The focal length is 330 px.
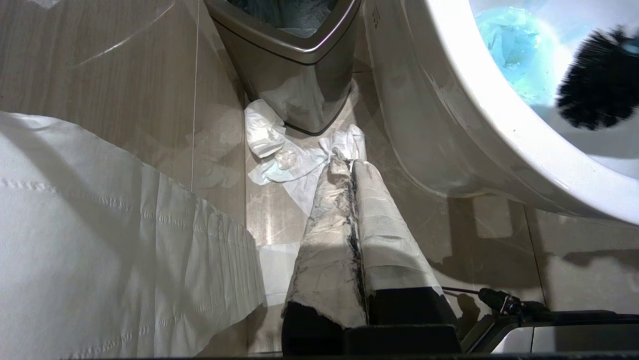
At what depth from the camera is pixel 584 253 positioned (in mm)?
671

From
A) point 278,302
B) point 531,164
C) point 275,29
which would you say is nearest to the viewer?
point 531,164

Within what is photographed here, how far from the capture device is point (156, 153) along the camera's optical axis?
36.8 centimetres

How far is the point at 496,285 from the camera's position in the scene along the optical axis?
65.4 cm

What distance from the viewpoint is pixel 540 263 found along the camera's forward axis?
2.185 ft

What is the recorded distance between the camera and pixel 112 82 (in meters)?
0.297

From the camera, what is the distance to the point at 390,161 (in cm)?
73.9

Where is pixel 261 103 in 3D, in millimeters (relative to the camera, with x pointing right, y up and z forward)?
(-133, 182, 725)

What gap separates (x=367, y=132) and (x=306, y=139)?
0.472 feet

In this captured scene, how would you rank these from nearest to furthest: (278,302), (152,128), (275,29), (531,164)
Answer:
1. (531,164)
2. (152,128)
3. (275,29)
4. (278,302)

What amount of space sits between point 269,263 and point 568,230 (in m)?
0.636

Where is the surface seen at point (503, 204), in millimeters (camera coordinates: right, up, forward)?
(395, -40, 699)

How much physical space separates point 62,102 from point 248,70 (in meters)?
0.401

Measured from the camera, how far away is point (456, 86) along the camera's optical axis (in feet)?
0.858

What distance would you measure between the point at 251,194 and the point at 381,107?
1.182ft

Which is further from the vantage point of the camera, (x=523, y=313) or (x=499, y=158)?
(x=523, y=313)

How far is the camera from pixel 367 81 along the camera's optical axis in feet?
2.632

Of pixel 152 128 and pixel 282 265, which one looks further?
pixel 282 265

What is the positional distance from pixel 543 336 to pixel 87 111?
1.810ft

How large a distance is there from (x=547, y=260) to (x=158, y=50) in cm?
78.8

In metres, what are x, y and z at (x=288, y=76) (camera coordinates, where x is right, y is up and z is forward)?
(-0.054, 0.182, 0.545)

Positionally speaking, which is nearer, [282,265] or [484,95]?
[484,95]

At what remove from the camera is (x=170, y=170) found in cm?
39.6
